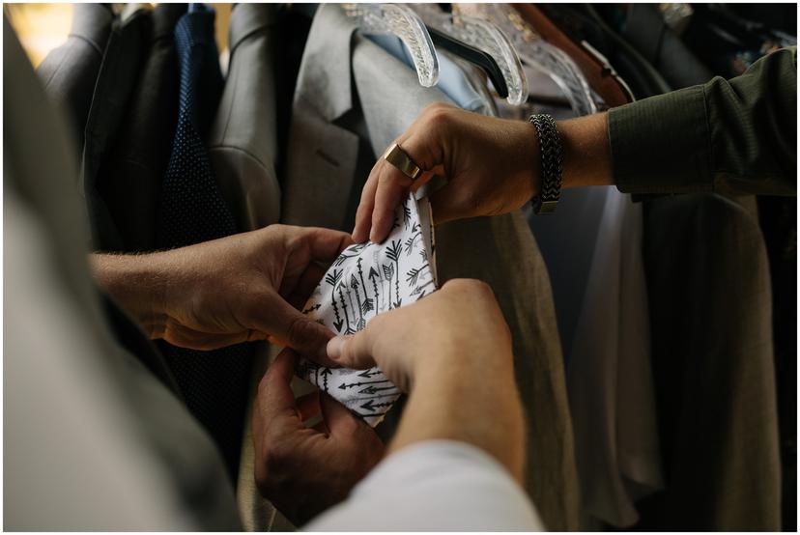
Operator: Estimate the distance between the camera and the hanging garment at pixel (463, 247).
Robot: 30.5 inches.
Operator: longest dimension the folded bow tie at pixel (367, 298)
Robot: 5.5 inches.
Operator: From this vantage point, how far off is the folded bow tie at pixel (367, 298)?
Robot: 26.2 inches.
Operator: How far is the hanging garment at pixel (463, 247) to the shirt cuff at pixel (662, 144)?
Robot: 6.5 inches.
